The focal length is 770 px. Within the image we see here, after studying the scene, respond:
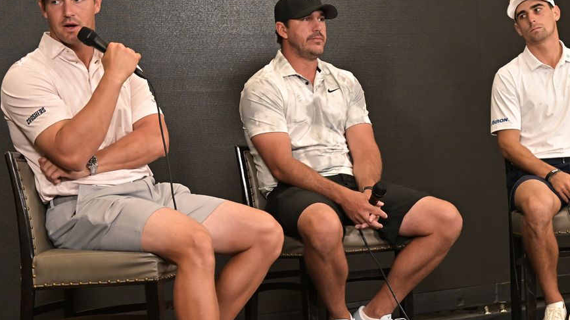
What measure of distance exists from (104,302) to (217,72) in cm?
106

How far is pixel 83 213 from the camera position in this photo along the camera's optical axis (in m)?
2.16

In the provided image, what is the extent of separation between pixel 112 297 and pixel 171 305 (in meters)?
0.76

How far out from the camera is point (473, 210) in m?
3.84

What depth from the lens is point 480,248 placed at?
3.84 m

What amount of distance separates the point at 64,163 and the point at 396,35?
6.65 feet

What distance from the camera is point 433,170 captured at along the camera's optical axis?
377 cm

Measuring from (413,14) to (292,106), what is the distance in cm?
121

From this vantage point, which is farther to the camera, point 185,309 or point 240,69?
point 240,69

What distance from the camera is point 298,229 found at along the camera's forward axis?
8.31ft

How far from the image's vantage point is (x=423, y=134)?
3.74 meters

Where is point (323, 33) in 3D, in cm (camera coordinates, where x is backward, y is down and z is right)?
(-295, -49, 15)

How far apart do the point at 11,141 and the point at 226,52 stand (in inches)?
37.6

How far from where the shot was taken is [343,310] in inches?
101

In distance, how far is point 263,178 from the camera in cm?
280

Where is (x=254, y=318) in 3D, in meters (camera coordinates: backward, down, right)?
(-2.75, 0.57, -0.11)

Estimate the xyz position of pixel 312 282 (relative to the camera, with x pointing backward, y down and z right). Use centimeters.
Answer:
(-258, 41, 9)

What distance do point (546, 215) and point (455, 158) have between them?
3.76 ft

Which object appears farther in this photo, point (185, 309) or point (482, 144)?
point (482, 144)

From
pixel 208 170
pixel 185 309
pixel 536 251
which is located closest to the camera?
pixel 185 309

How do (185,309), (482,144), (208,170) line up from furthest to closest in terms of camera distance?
(482,144), (208,170), (185,309)

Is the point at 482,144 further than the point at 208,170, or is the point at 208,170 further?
the point at 482,144

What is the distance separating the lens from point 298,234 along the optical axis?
8.34 feet
